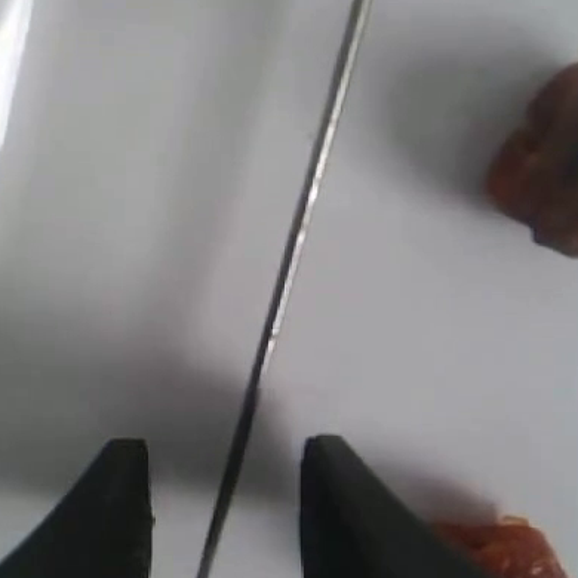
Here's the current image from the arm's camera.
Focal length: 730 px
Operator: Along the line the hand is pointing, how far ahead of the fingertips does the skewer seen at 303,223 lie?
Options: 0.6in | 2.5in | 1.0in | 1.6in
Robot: 0.6in
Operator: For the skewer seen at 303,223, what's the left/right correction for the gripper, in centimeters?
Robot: Right by 1.2cm
